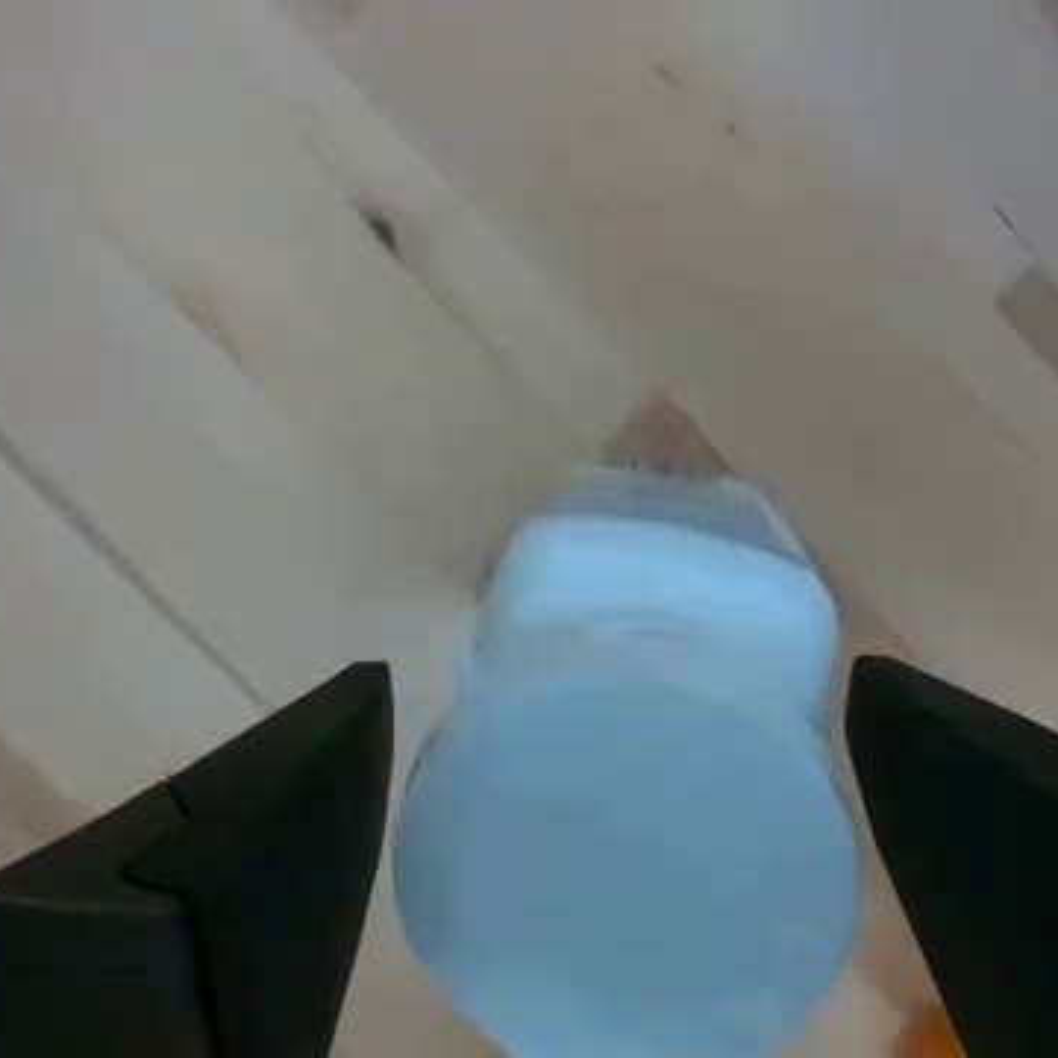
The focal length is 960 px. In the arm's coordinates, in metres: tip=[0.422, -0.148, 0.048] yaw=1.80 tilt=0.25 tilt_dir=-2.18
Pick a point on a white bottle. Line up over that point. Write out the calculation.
White bottle: pixel (624, 853)
Spot straight below the gripper: (620, 705)
Offset right in the image ≈ 0.003 m
Offset up in the image ≈ 0.000 m
Image right, in the arm's axes = (cos(yaw), sin(yaw)) = (cos(1.80), sin(1.80)) = (-0.227, 0.974)
Image up, in the arm's axes = (-sin(yaw), cos(yaw)) = (-0.974, -0.227)
Move = offset right × image right + offset up × image up = 0.003 × (-0.227, 0.974) + 0.000 × (-0.974, -0.227) = (-0.001, 0.003) m
Target = tip + move = (0.422, -0.148) + (-0.001, 0.003) = (0.421, -0.145) m
Distance to move = √((-0.001)² + 0.003²) = 0.003 m
Lined up before moving (within 0.02 m)? 0.003 < 0.02, so yes
